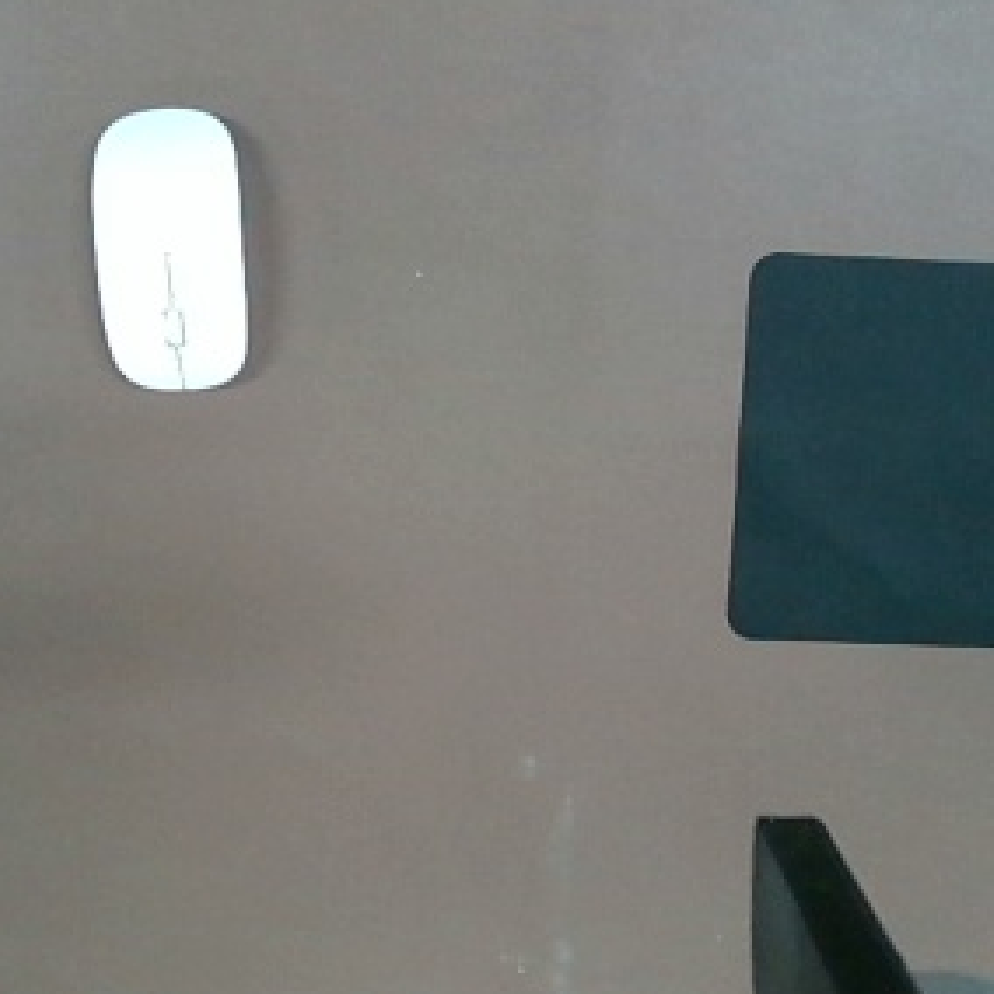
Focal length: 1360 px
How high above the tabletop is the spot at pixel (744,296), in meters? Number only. 0.000
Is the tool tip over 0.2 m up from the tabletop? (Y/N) Y
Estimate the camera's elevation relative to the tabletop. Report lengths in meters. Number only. 0.549
